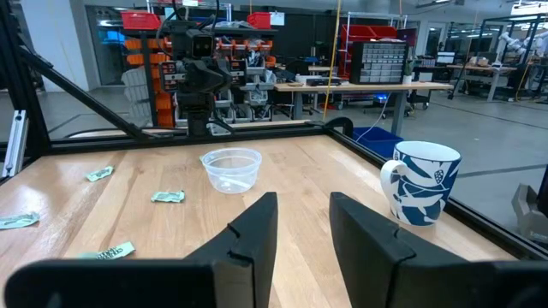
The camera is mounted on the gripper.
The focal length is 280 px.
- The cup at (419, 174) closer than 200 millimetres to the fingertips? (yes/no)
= no
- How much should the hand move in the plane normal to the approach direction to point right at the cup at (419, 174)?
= 179 millimetres to the right; 95 millimetres down
